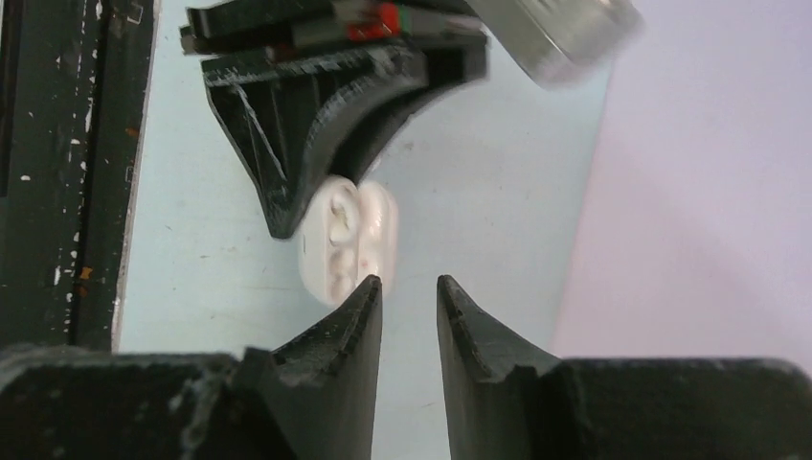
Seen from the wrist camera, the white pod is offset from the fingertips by 1 inch left.
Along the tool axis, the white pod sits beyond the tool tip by 2 inches.
